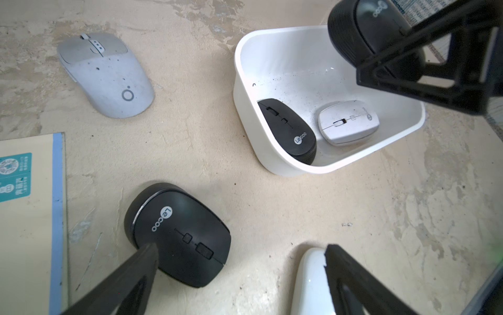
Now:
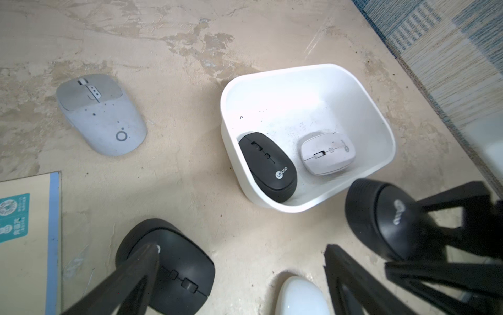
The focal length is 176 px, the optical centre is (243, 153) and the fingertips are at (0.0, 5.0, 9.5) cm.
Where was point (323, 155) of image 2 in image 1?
[343, 123]
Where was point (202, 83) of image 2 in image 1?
[212, 48]
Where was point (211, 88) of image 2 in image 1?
[221, 54]
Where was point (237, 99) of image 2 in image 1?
[252, 59]
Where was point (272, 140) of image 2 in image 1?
[288, 106]
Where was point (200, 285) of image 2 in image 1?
[215, 252]
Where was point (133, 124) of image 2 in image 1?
[139, 83]
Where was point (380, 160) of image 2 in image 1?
[406, 127]
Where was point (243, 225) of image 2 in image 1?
[259, 195]
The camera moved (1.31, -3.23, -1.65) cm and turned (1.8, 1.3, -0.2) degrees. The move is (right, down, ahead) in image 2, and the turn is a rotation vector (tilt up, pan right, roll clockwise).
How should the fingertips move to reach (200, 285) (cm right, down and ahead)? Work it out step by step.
In image 1: (215, 252)
Lens distortion: small, but non-square pixels can throw off triangulation
Estimated depth ≈ 16.5 cm
Right of the camera ≈ -4.1 cm
Down from the camera ≈ 11.6 cm
Offset = (right, down, depth) − fingertips = (-4.1, 11.6, 16.5) − (0.0, 5.0, 9.5) = (-4.1, 6.6, 7.0) cm
Between the fingers? no
